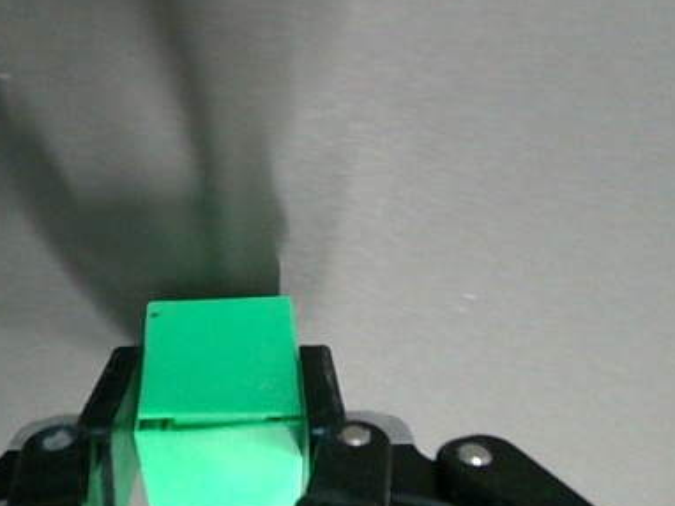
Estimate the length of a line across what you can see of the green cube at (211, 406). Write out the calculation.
Physical size ≈ 3.3 cm
Opposite edges: (138, 410), (302, 402)
Apparent size = √((302 − 138)² + (410 − 402)²) = 164 px
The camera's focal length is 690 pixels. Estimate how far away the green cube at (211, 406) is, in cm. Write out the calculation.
Depth = focal length × physical size / apparent size = 690 × 3.3 / 164 = 13.9 cm
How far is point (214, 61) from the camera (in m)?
0.131
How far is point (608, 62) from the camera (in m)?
0.141
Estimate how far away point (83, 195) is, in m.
0.146
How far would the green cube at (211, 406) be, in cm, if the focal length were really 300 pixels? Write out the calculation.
Depth = focal length × physical size / apparent size = 300 × 3.3 / 164 = 6.0 cm
